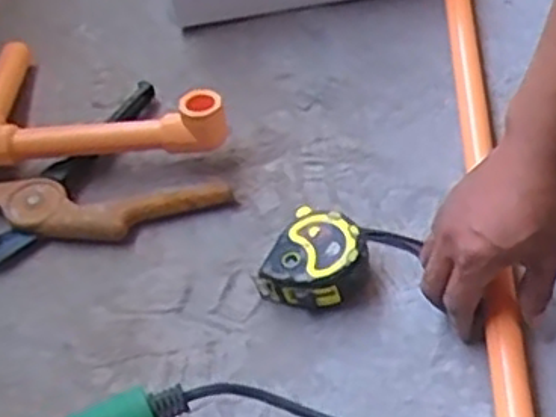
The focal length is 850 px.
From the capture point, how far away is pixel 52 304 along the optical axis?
68.3 centimetres

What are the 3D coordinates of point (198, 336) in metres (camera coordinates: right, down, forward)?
(-0.056, 0.093, 0.657)

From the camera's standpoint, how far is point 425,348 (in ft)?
2.058

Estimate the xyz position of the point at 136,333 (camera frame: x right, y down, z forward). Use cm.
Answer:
(-10.1, 9.0, 66.3)

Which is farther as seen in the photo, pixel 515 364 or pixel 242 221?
pixel 242 221

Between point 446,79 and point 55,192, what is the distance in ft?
1.152

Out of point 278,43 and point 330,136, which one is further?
point 278,43

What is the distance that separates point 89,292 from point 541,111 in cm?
36.8

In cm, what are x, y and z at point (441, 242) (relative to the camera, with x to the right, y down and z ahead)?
(11.5, 2.4, 59.3)

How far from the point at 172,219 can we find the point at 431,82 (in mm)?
264

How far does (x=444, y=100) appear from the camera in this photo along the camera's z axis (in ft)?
2.506

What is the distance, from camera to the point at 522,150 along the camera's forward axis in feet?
1.793

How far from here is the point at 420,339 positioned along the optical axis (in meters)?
0.632

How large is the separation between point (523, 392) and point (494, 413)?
25mm

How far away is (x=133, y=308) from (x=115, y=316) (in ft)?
0.045

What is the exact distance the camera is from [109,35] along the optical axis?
0.887 metres

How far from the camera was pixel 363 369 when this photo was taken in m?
0.624

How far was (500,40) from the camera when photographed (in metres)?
0.806

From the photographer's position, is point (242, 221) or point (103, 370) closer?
point (103, 370)

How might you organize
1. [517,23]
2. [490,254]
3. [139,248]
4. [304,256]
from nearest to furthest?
1. [490,254]
2. [304,256]
3. [139,248]
4. [517,23]

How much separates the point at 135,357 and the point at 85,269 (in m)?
0.090

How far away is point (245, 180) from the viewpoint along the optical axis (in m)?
0.743

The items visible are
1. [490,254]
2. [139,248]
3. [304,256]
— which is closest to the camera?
[490,254]
